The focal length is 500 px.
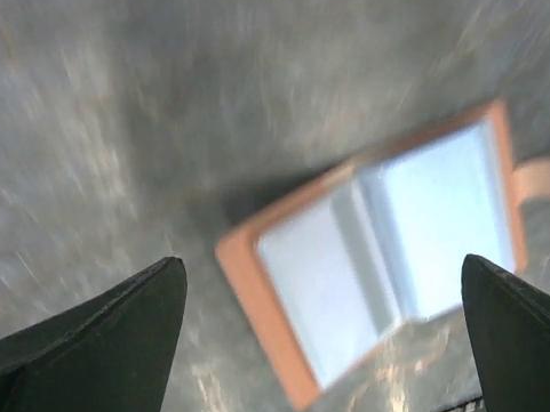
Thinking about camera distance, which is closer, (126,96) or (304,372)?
(126,96)

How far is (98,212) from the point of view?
0.23 metres

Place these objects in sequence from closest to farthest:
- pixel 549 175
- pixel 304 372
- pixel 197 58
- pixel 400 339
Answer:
1. pixel 197 58
2. pixel 304 372
3. pixel 549 175
4. pixel 400 339

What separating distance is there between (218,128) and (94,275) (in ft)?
0.29

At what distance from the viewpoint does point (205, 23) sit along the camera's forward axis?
20.5cm

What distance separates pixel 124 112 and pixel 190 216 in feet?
0.18

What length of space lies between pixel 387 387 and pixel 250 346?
9.4cm

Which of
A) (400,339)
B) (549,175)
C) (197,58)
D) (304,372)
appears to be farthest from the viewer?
(400,339)

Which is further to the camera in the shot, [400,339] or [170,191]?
[400,339]

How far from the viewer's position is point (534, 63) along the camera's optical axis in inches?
9.27

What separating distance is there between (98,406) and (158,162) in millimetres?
141

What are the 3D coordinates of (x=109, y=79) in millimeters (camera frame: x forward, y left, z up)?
(207, 66, 51)

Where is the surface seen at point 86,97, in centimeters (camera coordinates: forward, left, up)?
(20.8, 7.5, 4.4)

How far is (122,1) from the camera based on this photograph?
0.648ft

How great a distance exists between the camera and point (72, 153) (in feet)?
0.71

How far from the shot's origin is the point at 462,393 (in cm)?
31.3

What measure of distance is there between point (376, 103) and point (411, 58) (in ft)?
0.08

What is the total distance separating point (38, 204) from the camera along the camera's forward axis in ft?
0.73

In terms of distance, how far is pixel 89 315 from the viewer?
4.00 inches

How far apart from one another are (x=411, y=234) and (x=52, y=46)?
7.03 inches

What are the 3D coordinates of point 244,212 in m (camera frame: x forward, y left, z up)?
(0.239, 0.014, -0.003)

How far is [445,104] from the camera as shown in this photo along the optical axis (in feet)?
0.77

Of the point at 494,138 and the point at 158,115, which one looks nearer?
the point at 158,115
